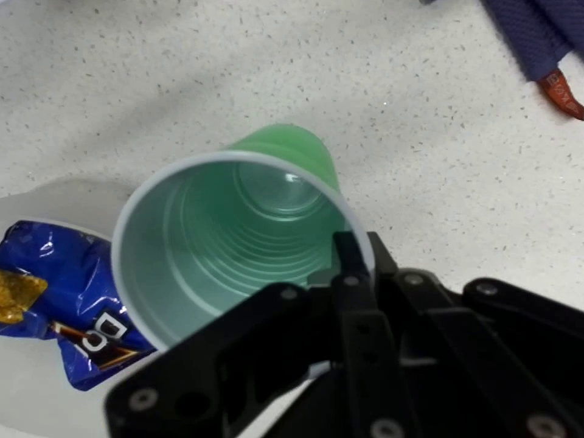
**Compute the depth of the blue chip bag seen at [59, 291] in camera coordinates. Measure in inches.**
11 inches

**Compute the depth of point [448, 280] in camera coordinates. Measure in inches.**
14 inches

**Compute the depth of point [125, 225] in camera coordinates. Measure in inches.**
6 inches

**Compute the depth of point [90, 17] in camera coordinates. Measure in inches.**
10 inches

**Compute the depth of point [61, 78] in camera coordinates. Measure in inches.**
11 inches

**Compute the depth of point [207, 278] in camera coordinates. Measure in inches.**
8 inches

**how far away is point [531, 202] from the camera in this shot
Measure in inches.**
13 inches

